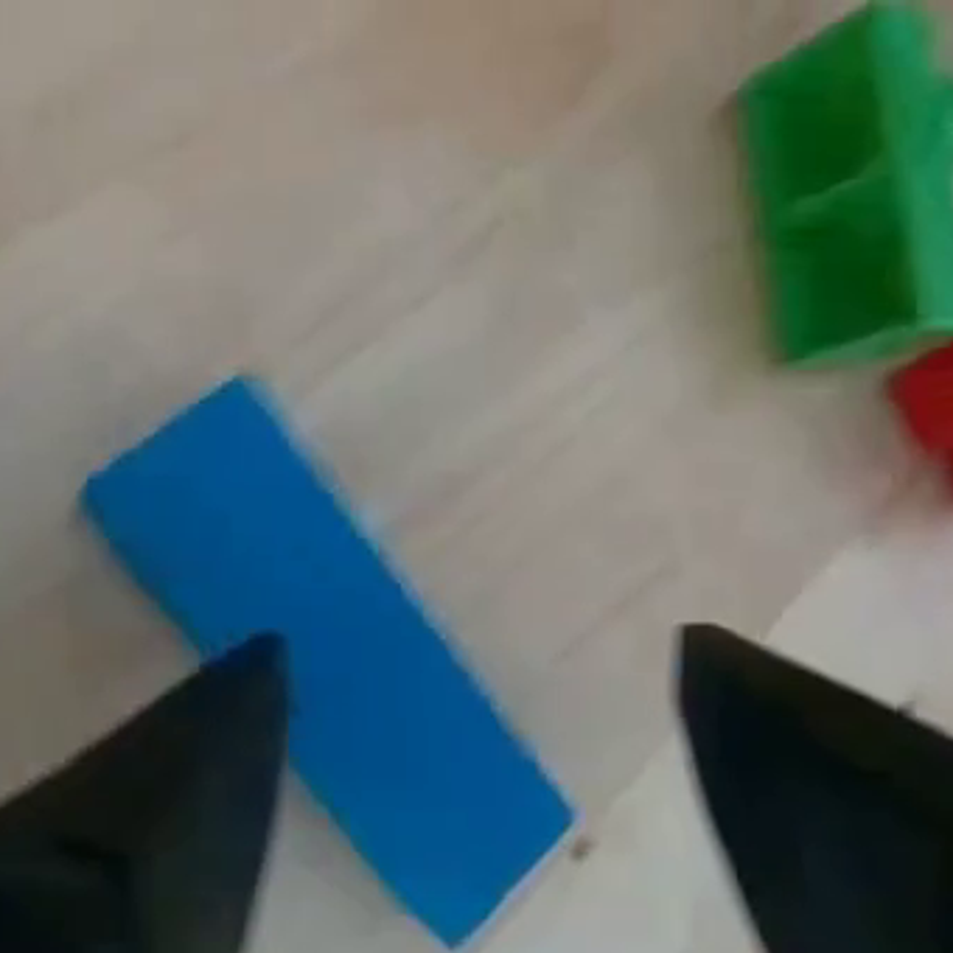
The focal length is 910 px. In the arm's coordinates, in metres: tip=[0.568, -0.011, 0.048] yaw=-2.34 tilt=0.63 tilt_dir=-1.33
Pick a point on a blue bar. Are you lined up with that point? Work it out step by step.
Blue bar: at (323, 654)
Where the gripper would land if lowered straight down: (392, 662)
Offset right in the picture ~ -0.009 m
Offset up in the picture ~ 0.001 m
Picture right, in the arm's axes = (cos(yaw), sin(yaw)) = (cos(-2.34), sin(-2.34)) = (-0.696, -0.718)
Picture up, in the arm's axes = (-sin(yaw), cos(yaw)) = (0.718, -0.696)
Move = offset right * picture right + offset up * picture up = -0.009 * (-0.696, -0.718) + 0.001 * (0.718, -0.696) = (0.007, 0.006) m
New position = tip + move = (0.568, -0.011) + (0.007, 0.006) = (0.575, -0.005) m
Distance to move = sqrt(0.007**2 + 0.006**2) = 0.009 m
Lined up (within 0.02 m)? 0.009 < 0.02, so yes
